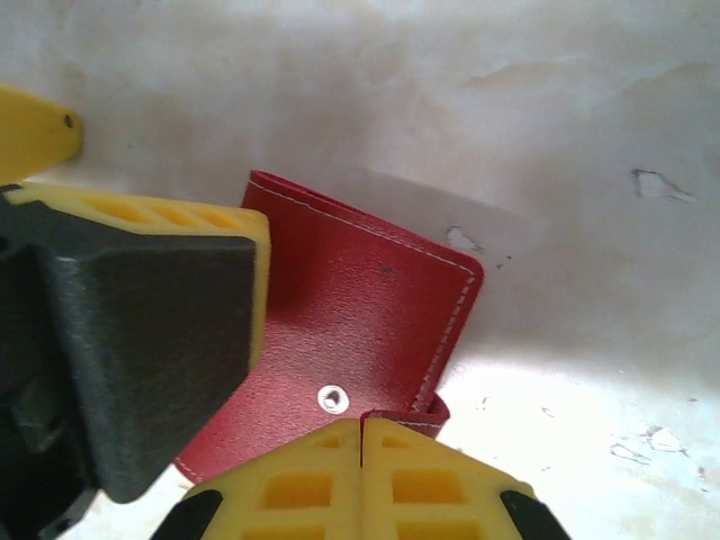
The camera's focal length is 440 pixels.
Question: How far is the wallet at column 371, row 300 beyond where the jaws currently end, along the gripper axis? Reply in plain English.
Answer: The remaining forward travel before the fingers are even with the wallet at column 371, row 300 is 4.7 centimeters.

